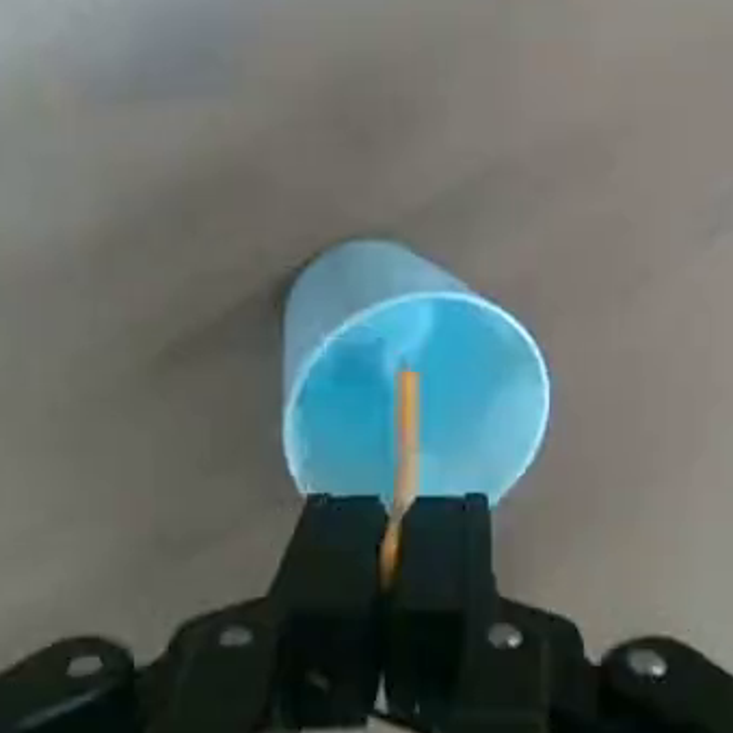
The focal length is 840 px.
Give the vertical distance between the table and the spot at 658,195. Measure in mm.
0 mm
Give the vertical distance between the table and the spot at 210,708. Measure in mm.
207 mm
